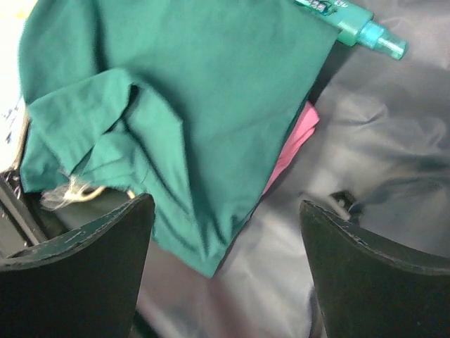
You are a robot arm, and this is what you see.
<question>I need to center on the green garment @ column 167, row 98. Shift left or right?
[A] right [B] left</question>
<answer>B</answer>
<question>I need to center on the bottle @ column 347, row 17. Shift left or right?
[A] right [B] left</question>
<answer>A</answer>
<question>How far ahead, along the approach direction, is the bottle @ column 347, row 17 from the gripper fingers?
[A] 0.198 metres [B] 0.360 metres</question>
<answer>A</answer>
<question>what depth is the green garment at
[A] 0.239 metres [B] 0.121 metres</question>
<answer>A</answer>
